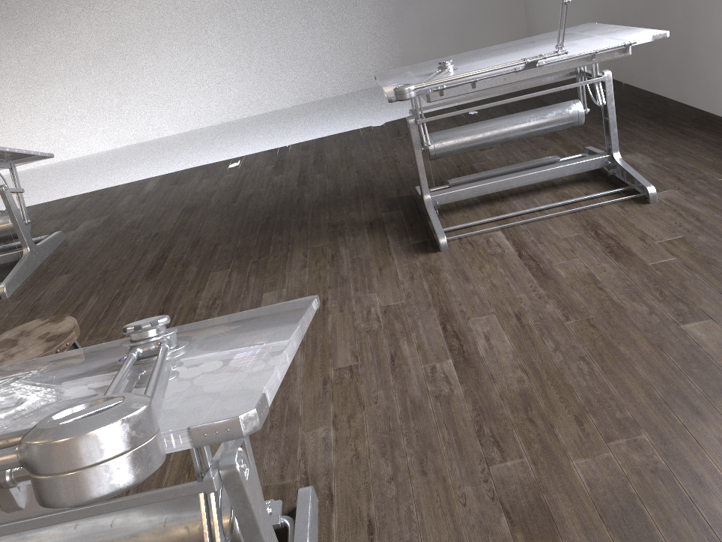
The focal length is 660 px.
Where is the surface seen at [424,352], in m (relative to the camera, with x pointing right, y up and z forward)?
(0.23, -0.30, 2.47)

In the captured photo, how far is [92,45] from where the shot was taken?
7.48 metres

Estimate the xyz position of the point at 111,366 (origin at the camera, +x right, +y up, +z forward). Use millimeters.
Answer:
(-483, -184, 1297)

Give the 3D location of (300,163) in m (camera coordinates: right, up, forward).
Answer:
(-0.49, 0.88, 5.37)

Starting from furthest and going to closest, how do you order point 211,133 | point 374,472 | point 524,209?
1. point 211,133
2. point 524,209
3. point 374,472

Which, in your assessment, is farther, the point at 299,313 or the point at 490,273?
the point at 490,273

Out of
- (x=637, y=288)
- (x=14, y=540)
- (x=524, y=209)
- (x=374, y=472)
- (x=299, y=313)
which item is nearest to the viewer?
(x=299, y=313)

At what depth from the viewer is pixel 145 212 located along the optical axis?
5.05 metres

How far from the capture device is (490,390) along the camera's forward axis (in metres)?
2.18

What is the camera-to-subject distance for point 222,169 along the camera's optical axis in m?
5.79

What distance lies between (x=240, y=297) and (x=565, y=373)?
1677mm

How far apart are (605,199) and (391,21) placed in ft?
16.4

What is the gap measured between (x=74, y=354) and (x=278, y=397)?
95cm

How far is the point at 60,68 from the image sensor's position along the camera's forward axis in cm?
756

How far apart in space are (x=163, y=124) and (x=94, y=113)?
0.81 metres

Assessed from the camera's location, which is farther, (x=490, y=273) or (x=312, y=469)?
(x=490, y=273)

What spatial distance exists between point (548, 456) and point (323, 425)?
0.73 meters

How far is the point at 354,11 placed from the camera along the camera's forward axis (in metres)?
7.49

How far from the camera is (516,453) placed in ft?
6.25

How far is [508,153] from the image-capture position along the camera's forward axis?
438 centimetres

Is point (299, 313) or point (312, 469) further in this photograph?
point (312, 469)

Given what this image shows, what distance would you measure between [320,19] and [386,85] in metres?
4.75

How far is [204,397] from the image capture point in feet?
2.87
